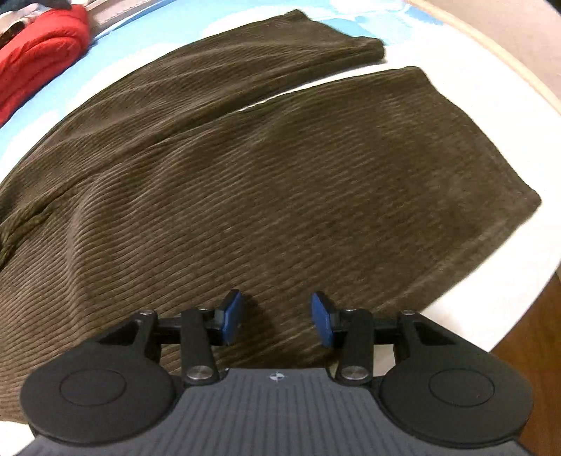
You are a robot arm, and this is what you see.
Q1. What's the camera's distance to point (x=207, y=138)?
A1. Estimated at 22.0cm.

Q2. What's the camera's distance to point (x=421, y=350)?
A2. Estimated at 6.1cm.

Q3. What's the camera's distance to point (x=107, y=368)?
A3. Estimated at 5.1cm.

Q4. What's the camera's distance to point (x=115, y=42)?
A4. Estimated at 48.5cm.

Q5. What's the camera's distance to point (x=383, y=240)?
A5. Estimated at 17.7cm.

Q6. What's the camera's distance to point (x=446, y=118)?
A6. Estimated at 22.1cm.

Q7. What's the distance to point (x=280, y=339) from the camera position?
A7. Point (x=280, y=339) sits about 15.5cm away.

